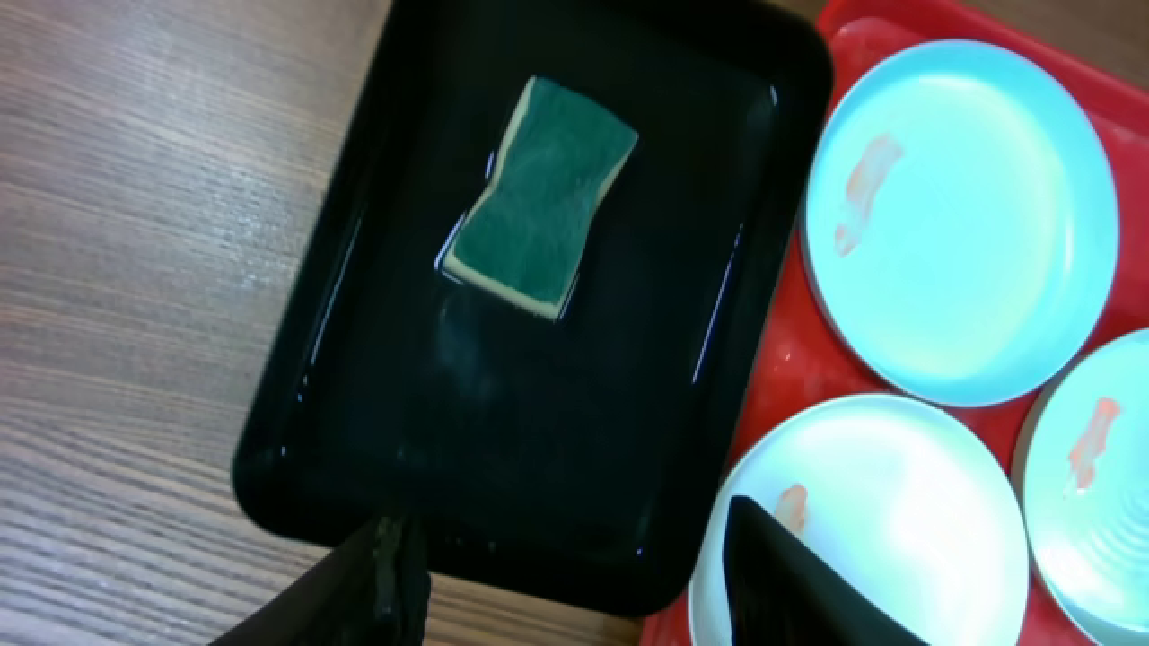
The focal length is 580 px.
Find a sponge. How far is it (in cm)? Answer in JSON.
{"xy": [543, 200], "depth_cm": 24.2}
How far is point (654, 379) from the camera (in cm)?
28.0
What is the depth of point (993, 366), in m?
0.309
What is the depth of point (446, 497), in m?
0.261
